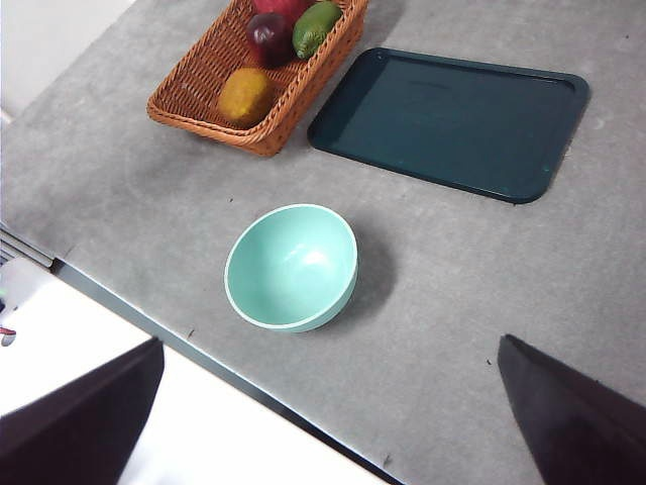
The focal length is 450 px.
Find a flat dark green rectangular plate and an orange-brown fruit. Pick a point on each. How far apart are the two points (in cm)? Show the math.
Flat dark green rectangular plate: at (449, 121), depth ≈ 48.3 cm
Orange-brown fruit: at (244, 96), depth ≈ 52.1 cm
Gap in the image plane ≈ 22.7 cm
Depth gap = 52.1 − 48.3 = 3.8 cm
Distance = √(gap in the image plane² + depth gap²) = √(22.7² + 3.8²) = 23.0 cm
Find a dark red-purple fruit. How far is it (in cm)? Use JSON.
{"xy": [270, 33], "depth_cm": 56.2}
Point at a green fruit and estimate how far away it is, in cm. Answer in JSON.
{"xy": [315, 26], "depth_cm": 54.3}
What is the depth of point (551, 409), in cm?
9.7
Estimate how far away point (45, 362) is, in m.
0.48
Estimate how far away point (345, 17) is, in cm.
52.8
